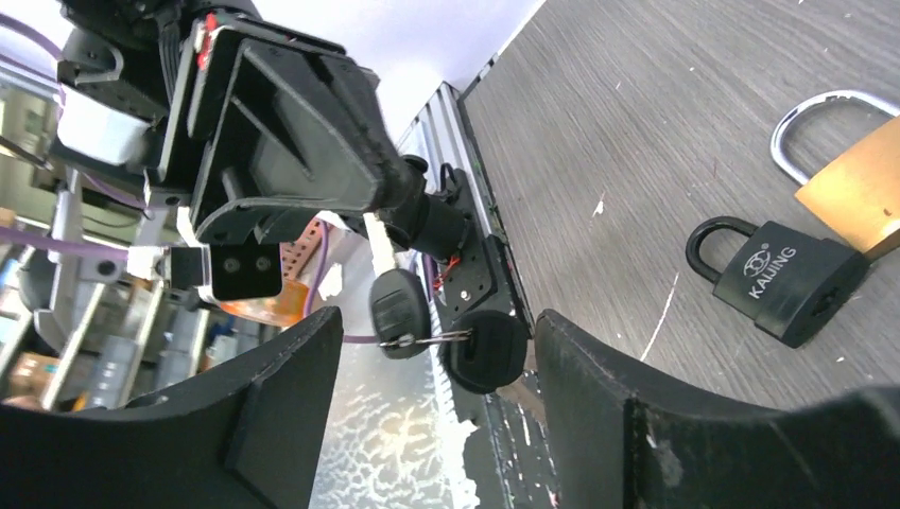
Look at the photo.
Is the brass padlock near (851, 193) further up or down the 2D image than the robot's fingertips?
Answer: up
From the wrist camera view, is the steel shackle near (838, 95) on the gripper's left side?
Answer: no
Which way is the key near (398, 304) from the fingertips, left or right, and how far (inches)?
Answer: 0.4 inches left
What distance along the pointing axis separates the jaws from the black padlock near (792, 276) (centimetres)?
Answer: approximately 6.0 centimetres
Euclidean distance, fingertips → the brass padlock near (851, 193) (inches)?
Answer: approximately 9.3 inches
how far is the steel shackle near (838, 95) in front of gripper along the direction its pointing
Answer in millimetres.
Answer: approximately 159 millimetres
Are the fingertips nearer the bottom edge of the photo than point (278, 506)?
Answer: no
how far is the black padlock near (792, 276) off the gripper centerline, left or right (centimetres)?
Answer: 18.1 centimetres right
